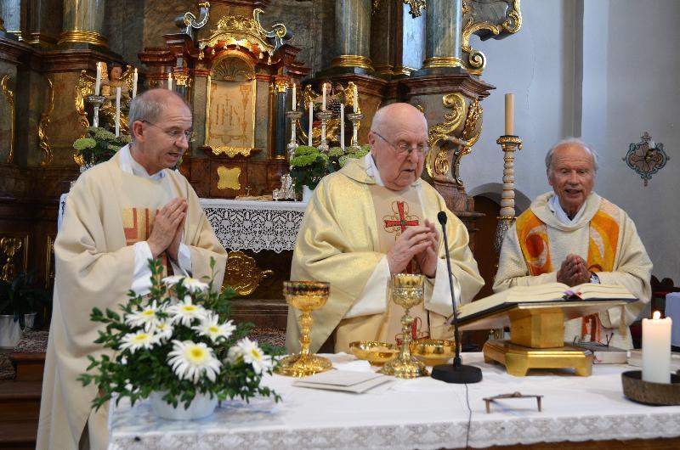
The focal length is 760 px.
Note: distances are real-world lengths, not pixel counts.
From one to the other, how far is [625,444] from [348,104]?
5.37m

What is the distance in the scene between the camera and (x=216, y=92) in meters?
6.92

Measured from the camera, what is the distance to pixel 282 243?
229 inches

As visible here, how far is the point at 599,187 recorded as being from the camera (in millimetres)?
10328

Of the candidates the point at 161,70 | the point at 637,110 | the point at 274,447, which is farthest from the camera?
the point at 637,110

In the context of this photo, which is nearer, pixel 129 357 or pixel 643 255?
pixel 129 357

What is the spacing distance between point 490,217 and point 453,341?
787 centimetres

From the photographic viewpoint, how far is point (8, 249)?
6527 millimetres

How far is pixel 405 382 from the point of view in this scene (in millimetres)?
2291

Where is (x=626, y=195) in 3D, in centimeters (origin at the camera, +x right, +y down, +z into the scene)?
(388, -40, 1028)

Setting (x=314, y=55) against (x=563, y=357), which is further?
(x=314, y=55)

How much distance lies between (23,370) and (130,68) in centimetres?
304

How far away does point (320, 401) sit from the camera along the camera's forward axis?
6.75 feet

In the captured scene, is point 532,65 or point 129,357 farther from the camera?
point 532,65

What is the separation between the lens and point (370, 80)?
24.5 feet

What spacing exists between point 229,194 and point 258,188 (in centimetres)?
28

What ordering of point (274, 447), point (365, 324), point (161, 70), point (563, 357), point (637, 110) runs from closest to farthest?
point (274, 447), point (563, 357), point (365, 324), point (161, 70), point (637, 110)

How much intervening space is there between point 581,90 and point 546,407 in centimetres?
891

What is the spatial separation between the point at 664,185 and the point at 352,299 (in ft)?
27.2

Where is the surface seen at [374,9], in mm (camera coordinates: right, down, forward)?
(362, -2266, 7988)

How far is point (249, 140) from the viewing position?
6977 mm

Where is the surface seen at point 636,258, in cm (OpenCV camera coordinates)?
(137, 16, 351)

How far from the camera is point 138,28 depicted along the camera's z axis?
24.5 ft
